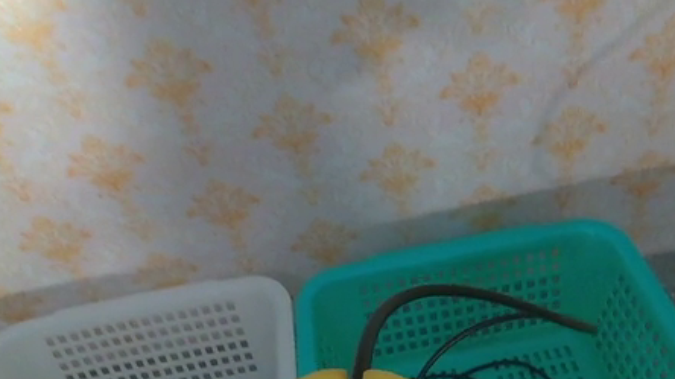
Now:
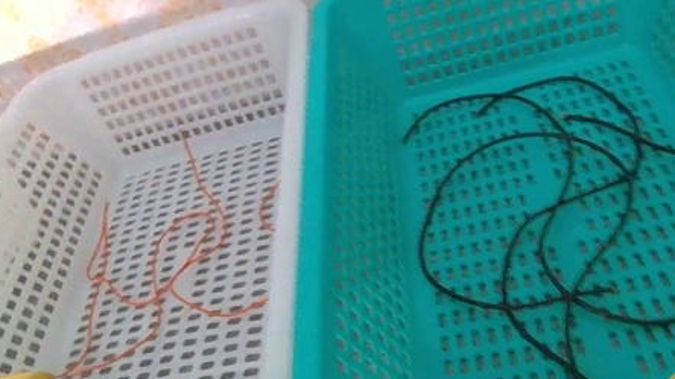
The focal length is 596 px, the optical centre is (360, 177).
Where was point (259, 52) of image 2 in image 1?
[235, 321]
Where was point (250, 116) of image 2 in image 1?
[218, 373]
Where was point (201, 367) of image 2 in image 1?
out of view
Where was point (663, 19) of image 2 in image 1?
[602, 325]
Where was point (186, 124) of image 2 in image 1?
[151, 378]
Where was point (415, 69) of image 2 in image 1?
[383, 343]
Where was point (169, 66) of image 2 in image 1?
[142, 329]
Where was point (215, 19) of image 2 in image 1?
[195, 291]
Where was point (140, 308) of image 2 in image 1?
out of view
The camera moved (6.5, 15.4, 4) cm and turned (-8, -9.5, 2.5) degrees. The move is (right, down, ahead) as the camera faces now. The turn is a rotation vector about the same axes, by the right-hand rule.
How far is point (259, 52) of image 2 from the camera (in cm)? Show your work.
Match in image 1: (235, 321)
Lens distortion: small
Corrected for the turn = (235, 321) rotated by (8, 9.5, -2.5) degrees = (342, 236)
Shift in y = 236 - 52 = 184 px
Pixels from centre = 236 - 177 = 59 px
Depth = (focal length * move down - pixels from centre * move ahead) / shift = (596 * 15.4 - 59 * 4) / 184 = (9178.4 - 236) / 184 = 8942.4 / 184 = 48.6 cm
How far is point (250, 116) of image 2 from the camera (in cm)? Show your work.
Match in image 1: (218, 373)
Lens distortion: small
Corrected for the turn = (218, 373) rotated by (8, 9.5, -2.5) degrees = (329, 284)
Shift in y = 284 - 116 = 168 px
Pixels from centre = 284 - 177 = 107 px
Depth = (focal length * move down - pixels from centre * move ahead) / shift = (596 * 15.4 - 107 * 4) / 168 = (9178.4 - 428) / 168 = 8750.4 / 168 = 52.1 cm
